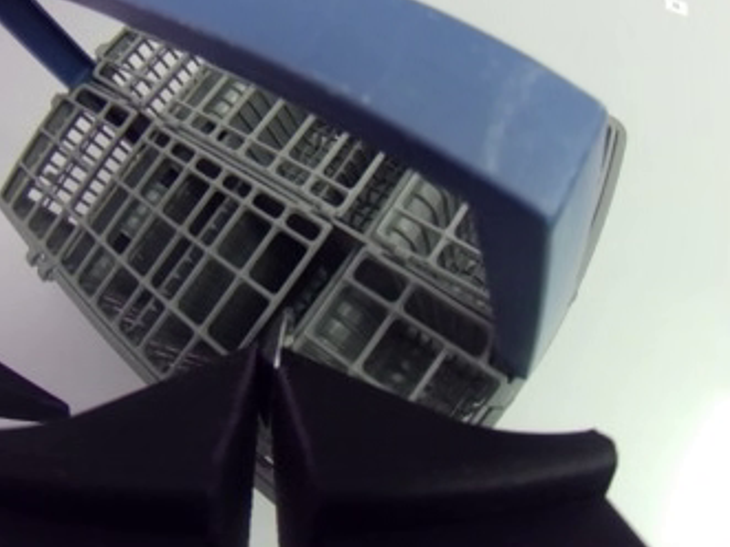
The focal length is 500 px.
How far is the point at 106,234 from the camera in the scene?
16.3cm

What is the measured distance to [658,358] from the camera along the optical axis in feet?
0.730

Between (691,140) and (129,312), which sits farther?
(691,140)

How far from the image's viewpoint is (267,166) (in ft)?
0.515

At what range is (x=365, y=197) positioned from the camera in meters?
0.146

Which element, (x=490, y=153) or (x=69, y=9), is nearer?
(x=490, y=153)

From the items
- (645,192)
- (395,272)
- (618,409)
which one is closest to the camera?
(395,272)

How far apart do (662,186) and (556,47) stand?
0.112 m

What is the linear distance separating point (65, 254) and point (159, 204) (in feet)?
0.150

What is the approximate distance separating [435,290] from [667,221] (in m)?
0.187

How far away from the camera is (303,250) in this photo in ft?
0.501

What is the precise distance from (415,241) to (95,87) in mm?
159

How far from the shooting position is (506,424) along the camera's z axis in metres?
0.231

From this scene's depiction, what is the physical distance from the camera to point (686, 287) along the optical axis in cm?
22.8

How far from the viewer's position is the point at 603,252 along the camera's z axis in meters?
0.245

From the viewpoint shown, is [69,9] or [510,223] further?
[69,9]

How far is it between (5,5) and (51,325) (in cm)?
23.5

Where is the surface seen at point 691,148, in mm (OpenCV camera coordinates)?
(200, -66, 248)

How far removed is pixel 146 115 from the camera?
177 millimetres

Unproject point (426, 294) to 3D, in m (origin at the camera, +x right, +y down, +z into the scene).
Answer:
(0.017, 0.006, 0.134)

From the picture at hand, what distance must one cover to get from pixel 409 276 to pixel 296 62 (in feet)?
0.291

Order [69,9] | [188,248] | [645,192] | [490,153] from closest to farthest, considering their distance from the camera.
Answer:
[490,153], [188,248], [645,192], [69,9]

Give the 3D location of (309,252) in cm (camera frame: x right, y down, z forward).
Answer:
(-1.6, -0.6, 14.3)
